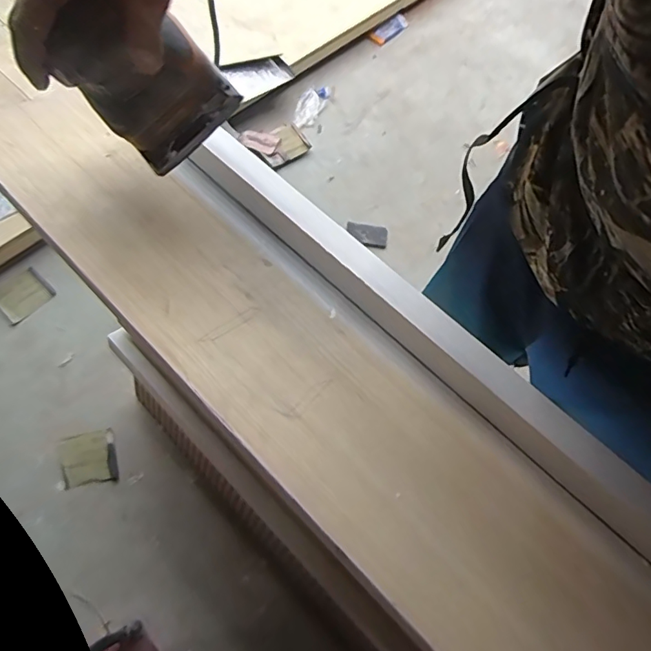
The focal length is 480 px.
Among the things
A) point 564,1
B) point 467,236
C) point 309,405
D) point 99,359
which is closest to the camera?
point 309,405

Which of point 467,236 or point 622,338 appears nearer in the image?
point 622,338

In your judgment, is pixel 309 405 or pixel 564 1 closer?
pixel 309 405

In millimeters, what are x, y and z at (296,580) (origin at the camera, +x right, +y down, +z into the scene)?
(-53, 470, 889)

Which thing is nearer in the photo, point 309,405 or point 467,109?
point 309,405

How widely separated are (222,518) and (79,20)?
3.048ft

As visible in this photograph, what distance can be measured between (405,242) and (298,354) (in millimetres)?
981

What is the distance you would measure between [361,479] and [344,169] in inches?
47.86

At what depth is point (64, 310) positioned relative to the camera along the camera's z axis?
1164mm

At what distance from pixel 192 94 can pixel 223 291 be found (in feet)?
0.540

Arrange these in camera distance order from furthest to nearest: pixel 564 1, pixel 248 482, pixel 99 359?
pixel 564 1
pixel 99 359
pixel 248 482

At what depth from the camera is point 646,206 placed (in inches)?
10.30

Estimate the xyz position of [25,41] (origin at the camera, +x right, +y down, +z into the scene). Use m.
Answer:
(-0.195, -0.185, 0.313)

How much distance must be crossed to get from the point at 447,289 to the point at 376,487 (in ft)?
1.046

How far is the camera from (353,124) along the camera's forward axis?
4.916 feet

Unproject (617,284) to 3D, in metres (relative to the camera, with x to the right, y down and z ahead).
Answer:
(0.233, -0.033, 0.385)

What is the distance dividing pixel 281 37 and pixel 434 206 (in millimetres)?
727

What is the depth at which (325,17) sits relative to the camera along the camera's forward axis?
5.153ft

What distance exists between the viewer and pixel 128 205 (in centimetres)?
46.3

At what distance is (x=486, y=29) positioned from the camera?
172.4 cm

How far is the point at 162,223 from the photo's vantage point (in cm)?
46.4

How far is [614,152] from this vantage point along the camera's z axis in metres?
0.263

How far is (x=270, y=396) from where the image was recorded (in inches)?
14.59
